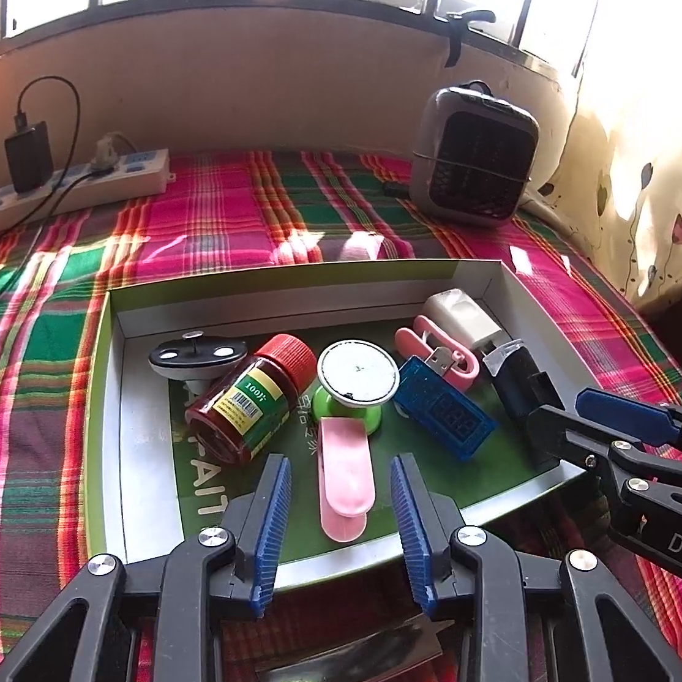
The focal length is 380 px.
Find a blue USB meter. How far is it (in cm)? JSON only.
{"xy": [445, 411], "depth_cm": 16.7}
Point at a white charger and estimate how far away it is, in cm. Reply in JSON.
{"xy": [461, 314], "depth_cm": 20.8}
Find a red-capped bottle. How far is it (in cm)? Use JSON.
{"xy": [247, 408], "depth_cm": 13.6}
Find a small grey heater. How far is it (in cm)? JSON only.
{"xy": [472, 155], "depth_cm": 28.8}
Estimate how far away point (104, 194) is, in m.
0.281
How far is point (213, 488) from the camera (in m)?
0.143
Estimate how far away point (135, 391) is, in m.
0.165
